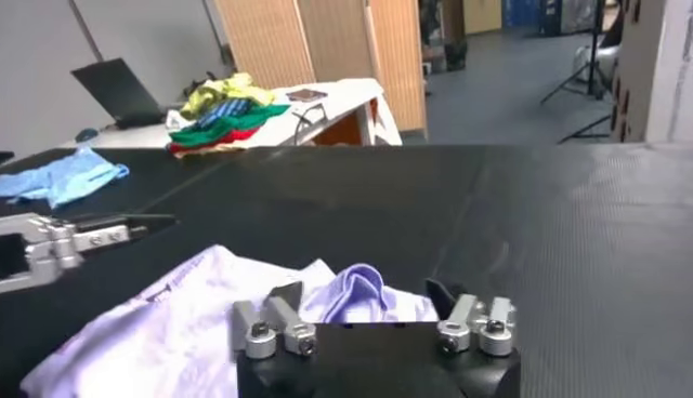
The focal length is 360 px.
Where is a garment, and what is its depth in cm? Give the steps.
Position in the image: (191, 137)
Endpoints: (175, 142), (288, 107)
Apparent size = √((288 − 175)² + (142 − 107)²) = 118 px
Actual size ≈ 31.0 cm
Depth = focal length × actual size ÷ apparent size = 360 × 31.0 ÷ 118 = 94.6 cm
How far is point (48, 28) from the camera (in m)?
2.66
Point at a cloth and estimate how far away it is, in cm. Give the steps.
Position in the image: (59, 183)
Endpoints: (12, 197), (110, 162)
Apparent size = √((110 − 12)² + (197 − 162)²) = 104 px
Actual size ≈ 26.1 cm
Depth = focal length × actual size ÷ apparent size = 360 × 26.1 ÷ 104 = 90.3 cm
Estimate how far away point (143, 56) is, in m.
3.25
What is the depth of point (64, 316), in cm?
39.2
